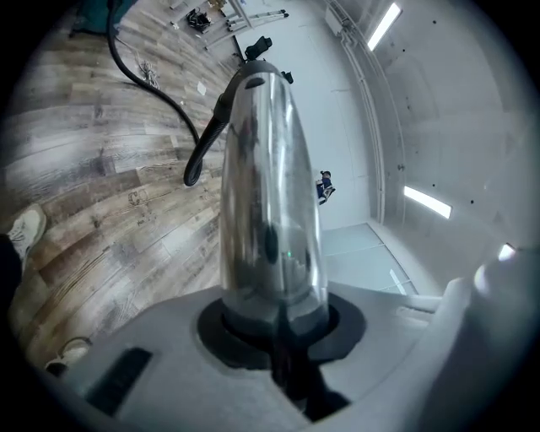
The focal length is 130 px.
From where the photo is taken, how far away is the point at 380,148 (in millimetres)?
2287

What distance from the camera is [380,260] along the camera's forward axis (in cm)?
212.9

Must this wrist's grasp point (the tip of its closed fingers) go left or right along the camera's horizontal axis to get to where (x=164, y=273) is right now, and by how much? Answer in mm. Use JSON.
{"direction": "left", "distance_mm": 583}

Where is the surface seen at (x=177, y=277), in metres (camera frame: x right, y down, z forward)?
(-0.546, 0.347, 0.587)

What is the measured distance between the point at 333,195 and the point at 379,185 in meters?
1.283

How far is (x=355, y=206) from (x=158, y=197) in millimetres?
4212

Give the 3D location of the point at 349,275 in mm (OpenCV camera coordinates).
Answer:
(1494, 1159, 2152)

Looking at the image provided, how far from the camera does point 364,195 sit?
324.6cm

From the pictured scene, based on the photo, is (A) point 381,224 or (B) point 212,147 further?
(A) point 381,224

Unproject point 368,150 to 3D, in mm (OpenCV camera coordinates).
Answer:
(2540, -1767, 2728)

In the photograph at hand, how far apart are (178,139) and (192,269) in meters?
0.903

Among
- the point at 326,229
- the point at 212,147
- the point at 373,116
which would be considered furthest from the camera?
the point at 326,229

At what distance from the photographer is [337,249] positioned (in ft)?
9.592

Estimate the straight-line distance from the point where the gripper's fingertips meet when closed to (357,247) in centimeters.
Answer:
335.5

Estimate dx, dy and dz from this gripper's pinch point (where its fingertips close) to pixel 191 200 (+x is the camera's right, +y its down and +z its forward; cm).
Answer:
(-57.4, -16.5, 68.8)

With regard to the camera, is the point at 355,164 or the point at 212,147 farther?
the point at 355,164

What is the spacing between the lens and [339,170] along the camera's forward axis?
310.9cm

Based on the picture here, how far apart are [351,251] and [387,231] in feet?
4.110

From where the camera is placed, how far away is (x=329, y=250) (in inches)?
117.64

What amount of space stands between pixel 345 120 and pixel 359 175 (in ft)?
4.943

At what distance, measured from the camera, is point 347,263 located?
2425 mm

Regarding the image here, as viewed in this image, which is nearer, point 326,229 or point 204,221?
point 204,221

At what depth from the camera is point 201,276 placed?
749mm

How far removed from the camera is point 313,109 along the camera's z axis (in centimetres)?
254.5

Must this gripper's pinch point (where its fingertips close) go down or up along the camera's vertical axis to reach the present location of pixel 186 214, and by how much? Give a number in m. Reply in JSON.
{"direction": "up", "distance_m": 0.064}

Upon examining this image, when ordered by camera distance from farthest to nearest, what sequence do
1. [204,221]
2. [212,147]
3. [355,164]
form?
[355,164] > [212,147] > [204,221]

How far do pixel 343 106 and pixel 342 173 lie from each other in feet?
5.791
